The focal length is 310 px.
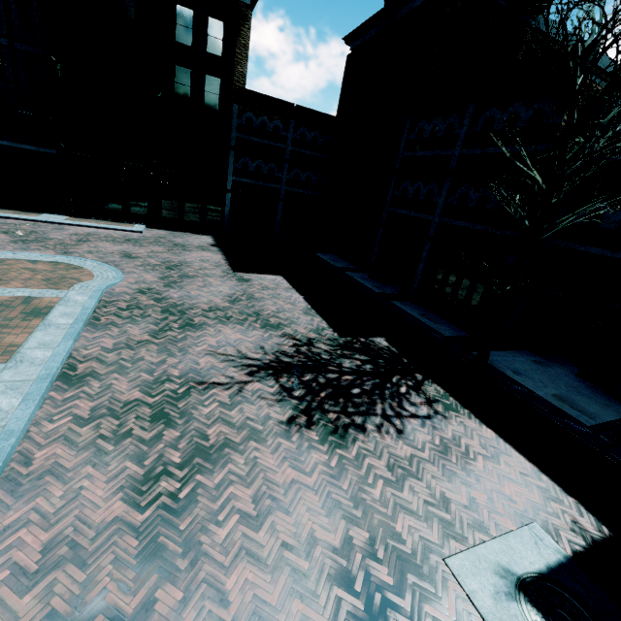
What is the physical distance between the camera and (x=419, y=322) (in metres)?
13.1

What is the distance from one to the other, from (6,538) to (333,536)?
4.04 m

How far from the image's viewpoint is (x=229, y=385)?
7133mm

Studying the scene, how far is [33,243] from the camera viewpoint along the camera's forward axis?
1421 cm

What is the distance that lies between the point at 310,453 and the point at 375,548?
5.88ft

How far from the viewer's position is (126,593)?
3.43m

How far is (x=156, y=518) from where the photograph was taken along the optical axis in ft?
13.8

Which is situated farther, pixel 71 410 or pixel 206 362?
pixel 206 362

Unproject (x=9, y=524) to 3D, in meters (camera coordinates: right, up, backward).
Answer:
(-3.72, -2.64, -3.84)

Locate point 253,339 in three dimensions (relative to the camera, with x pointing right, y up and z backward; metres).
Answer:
(-1.72, -0.87, -9.43)

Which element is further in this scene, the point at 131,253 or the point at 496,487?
the point at 131,253

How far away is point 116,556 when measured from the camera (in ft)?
12.2

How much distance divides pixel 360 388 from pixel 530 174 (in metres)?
7.23

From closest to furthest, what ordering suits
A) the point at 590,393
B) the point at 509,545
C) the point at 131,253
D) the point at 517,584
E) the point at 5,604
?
the point at 5,604 → the point at 517,584 → the point at 509,545 → the point at 590,393 → the point at 131,253

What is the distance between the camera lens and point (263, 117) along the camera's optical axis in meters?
21.6

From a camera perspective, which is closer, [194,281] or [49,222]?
[194,281]

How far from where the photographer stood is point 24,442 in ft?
16.0

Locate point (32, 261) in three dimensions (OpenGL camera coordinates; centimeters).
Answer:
(-1069, 189, -1195)

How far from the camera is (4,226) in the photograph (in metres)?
15.8

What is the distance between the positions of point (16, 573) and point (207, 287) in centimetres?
1025

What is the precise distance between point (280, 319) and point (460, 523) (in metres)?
7.74

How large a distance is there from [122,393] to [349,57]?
2678cm

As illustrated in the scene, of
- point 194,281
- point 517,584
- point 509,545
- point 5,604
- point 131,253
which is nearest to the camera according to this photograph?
point 5,604
